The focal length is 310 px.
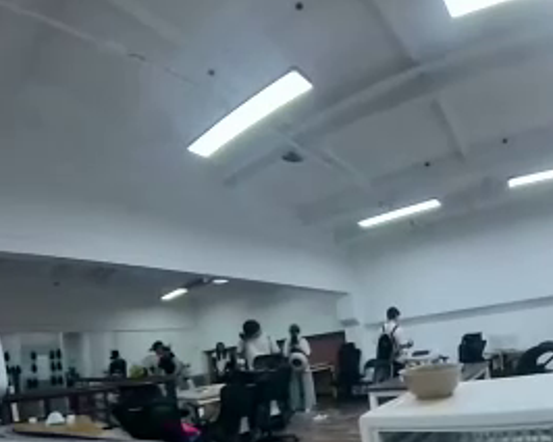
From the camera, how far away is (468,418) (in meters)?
0.276

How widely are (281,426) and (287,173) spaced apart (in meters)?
3.168

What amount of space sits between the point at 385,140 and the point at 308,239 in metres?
2.202

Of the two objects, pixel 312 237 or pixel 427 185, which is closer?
pixel 427 185

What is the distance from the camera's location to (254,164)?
4.186 metres

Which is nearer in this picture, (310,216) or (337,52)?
(337,52)

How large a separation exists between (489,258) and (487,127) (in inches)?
82.68

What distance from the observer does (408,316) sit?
4.824m

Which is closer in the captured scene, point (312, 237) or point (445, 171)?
point (445, 171)

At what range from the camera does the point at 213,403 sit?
2.985 meters

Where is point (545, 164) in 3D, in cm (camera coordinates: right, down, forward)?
(324.3, -97.1, 311.1)

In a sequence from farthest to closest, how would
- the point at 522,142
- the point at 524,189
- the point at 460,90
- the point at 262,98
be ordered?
the point at 524,189, the point at 522,142, the point at 460,90, the point at 262,98

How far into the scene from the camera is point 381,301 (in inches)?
206.25

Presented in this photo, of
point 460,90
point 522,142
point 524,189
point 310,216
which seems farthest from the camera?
point 310,216

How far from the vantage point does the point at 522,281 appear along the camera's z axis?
361.5cm

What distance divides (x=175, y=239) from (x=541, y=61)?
4.018m

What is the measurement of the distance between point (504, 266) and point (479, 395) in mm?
4694

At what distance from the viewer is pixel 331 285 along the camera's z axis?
210.31 inches

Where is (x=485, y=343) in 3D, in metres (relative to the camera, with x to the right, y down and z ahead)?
(2.766, 1.586, 3.361)

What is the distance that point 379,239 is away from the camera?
5561 millimetres

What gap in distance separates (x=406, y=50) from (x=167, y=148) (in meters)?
2.795

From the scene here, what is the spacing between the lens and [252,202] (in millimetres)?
4739

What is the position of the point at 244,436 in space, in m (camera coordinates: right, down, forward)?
(-0.454, 1.992, 2.673)
